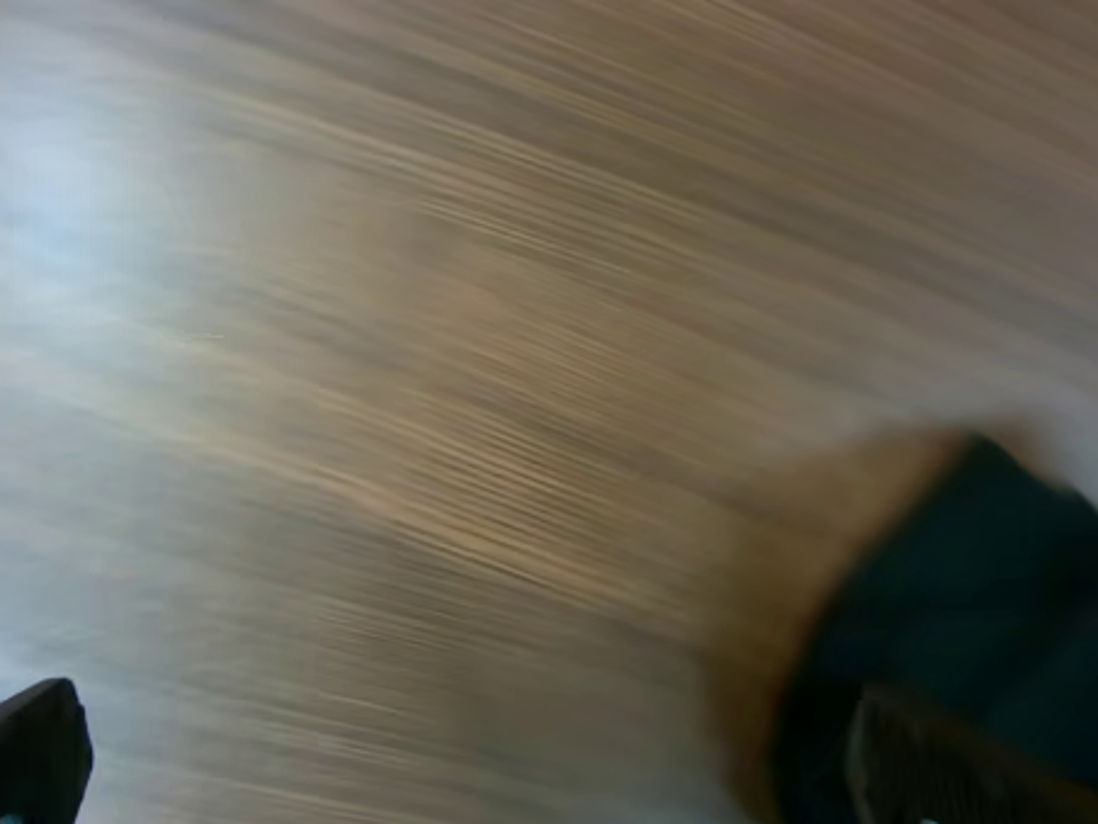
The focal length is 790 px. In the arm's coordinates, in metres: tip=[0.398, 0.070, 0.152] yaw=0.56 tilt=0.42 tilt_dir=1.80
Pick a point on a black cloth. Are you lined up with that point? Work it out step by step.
Black cloth: pixel (1060, 628)
Spot straight below the gripper: (399, 511)
Offset right in the image ~ 0.240 m
Offset up in the image ~ -0.043 m
Image right, in the arm's axes = (cos(yaw), sin(yaw)) = (cos(0.56), sin(0.56)) = (0.847, 0.531)
Image up, in the arm's axes = (-sin(yaw), cos(yaw)) = (-0.531, 0.847)
Move = offset right * image right + offset up * image up = 0.240 * (0.847, 0.531) + (-0.043) * (-0.531, 0.847) = (0.226, 0.091) m
Target = tip + move = (0.398, 0.070) + (0.226, 0.091) = (0.624, 0.161) m
Distance to move = sqrt(0.226**2 + 0.091**2) = 0.244 m
Lined up (within 0.02 m)? 0.244 >= 0.02, so no
